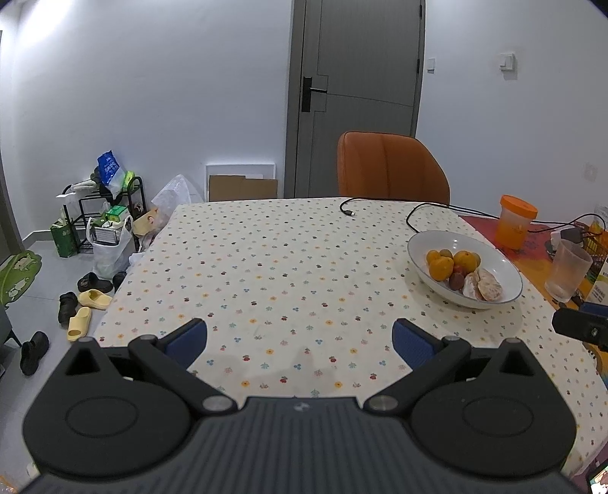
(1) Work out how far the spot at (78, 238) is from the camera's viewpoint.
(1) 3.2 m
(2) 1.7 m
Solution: 2
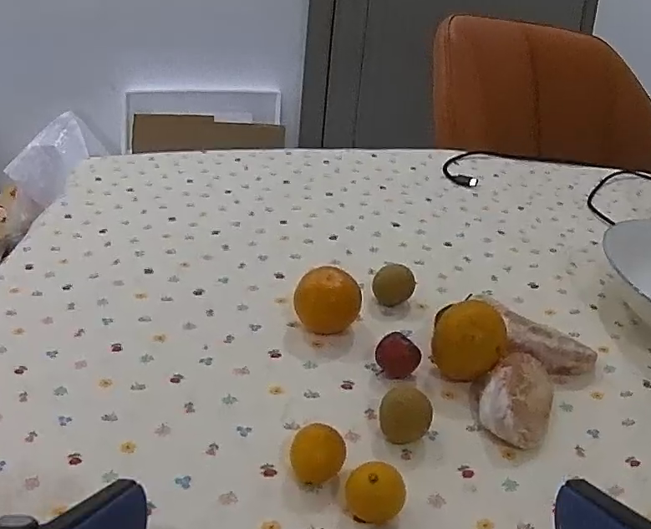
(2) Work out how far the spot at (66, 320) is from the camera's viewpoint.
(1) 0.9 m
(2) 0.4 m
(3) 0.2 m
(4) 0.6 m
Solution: 2
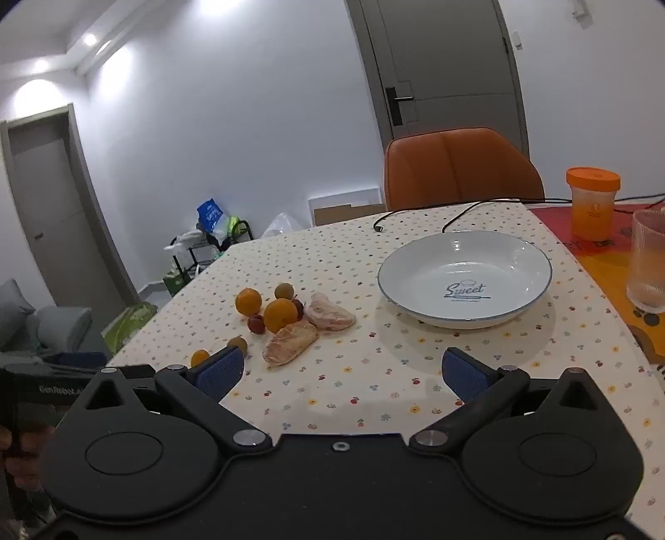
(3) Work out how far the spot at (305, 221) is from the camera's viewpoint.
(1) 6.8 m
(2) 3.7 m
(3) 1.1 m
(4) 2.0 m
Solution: 4
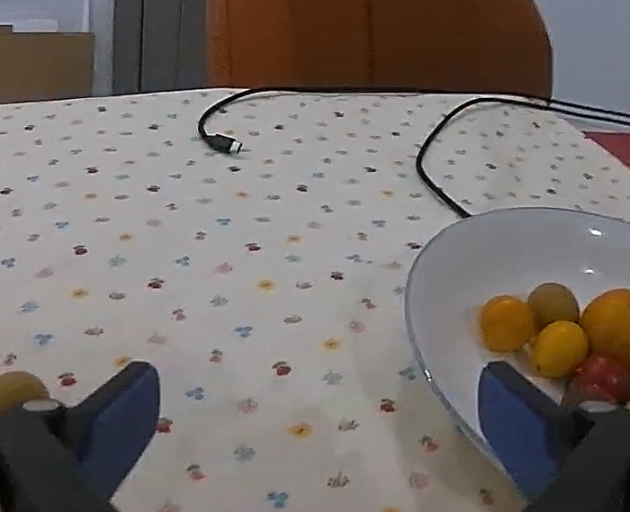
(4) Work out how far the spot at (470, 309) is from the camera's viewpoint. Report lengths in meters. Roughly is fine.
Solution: 0.3 m.
